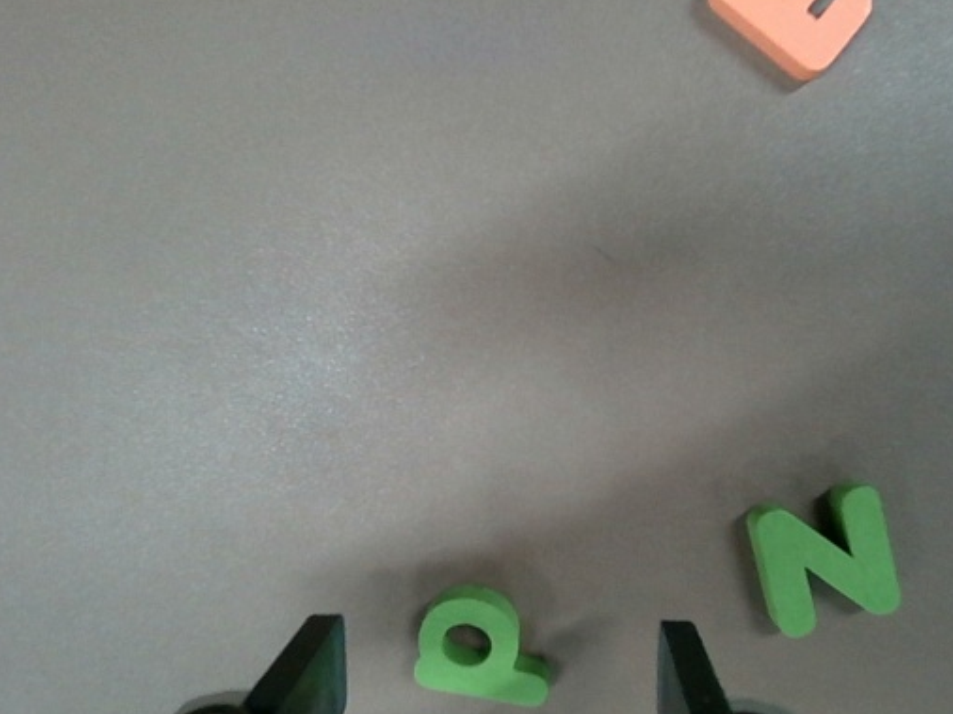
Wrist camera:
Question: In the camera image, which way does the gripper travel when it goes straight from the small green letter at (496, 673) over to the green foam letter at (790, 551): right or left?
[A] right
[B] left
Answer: [A] right

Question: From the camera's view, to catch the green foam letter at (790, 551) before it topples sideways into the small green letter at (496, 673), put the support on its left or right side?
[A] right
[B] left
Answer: [B] left

